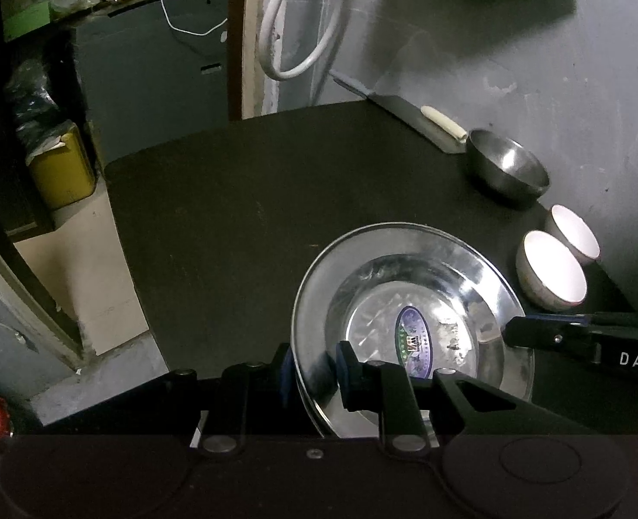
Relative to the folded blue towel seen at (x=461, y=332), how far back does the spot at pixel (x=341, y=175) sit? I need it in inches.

no folded blue towel in view

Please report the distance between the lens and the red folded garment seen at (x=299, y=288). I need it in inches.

red folded garment not visible

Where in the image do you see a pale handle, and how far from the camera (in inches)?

(x=443, y=122), 17.6 inches

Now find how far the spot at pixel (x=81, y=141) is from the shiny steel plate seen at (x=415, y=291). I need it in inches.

59.6 inches

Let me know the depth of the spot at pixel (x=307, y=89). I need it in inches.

27.1 inches

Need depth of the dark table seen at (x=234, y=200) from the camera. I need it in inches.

11.2 inches

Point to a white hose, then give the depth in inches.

(x=266, y=48), 17.2 inches

